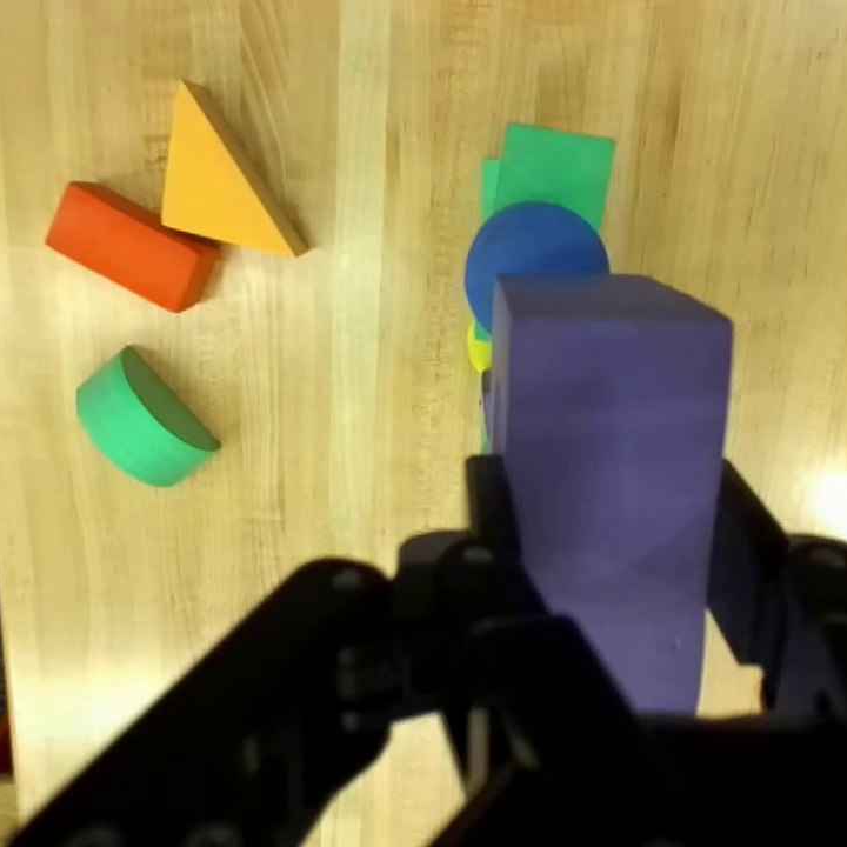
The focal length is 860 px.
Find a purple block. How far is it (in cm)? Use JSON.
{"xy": [614, 351], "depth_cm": 15.1}
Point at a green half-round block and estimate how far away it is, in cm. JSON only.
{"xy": [144, 427], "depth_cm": 47.3}
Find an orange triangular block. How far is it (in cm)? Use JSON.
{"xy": [221, 207], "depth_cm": 44.5}
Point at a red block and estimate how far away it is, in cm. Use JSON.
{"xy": [106, 233], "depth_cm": 44.6}
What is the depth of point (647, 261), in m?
0.491
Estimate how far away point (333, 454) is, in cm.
51.8
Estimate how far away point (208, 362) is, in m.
0.505
